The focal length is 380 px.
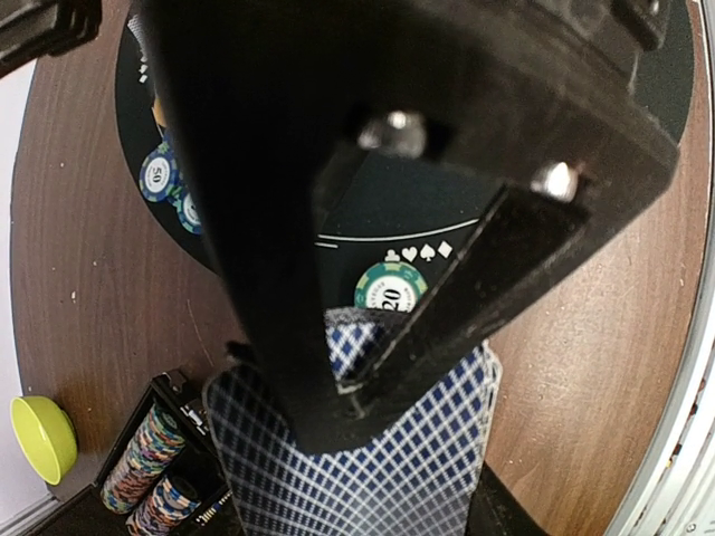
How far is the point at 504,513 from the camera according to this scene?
6.1cm

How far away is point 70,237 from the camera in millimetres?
295

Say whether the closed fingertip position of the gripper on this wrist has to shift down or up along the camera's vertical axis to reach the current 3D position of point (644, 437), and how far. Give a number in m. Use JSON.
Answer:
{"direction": "down", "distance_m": 0.062}

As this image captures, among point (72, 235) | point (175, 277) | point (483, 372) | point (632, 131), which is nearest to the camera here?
point (632, 131)

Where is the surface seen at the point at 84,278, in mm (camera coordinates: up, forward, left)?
(0, 294, 277)

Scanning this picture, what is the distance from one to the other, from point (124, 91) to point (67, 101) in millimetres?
109

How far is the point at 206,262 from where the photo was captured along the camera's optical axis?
0.845 ft

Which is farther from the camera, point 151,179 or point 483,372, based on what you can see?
point 151,179

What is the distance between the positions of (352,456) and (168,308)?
26.0cm

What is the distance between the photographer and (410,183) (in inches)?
8.63

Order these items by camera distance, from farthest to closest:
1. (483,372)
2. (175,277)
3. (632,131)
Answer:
(175,277) > (483,372) > (632,131)

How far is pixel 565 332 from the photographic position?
21.0cm

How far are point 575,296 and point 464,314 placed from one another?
0.620 ft

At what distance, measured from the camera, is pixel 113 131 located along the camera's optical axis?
0.883 feet

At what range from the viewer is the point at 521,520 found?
0.189ft

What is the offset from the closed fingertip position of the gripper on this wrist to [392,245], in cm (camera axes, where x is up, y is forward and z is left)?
(7.3, 13.2, -1.4)

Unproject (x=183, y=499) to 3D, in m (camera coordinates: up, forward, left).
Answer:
(-0.183, 0.249, 0.153)

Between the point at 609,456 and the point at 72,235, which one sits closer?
the point at 609,456

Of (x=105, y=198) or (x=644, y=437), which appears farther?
(x=105, y=198)

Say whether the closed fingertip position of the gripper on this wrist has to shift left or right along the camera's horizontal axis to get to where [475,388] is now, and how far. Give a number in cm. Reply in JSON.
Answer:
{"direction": "right", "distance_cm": 1.8}

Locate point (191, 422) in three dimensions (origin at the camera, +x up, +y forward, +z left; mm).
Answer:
(-106, 242, 130)

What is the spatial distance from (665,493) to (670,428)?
0.064 meters

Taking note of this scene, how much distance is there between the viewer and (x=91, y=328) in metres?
0.300

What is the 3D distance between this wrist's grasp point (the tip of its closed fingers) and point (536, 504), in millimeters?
215

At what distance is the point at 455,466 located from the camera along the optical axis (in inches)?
2.53

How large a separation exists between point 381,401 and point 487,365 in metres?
0.019

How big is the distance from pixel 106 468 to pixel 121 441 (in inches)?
2.35
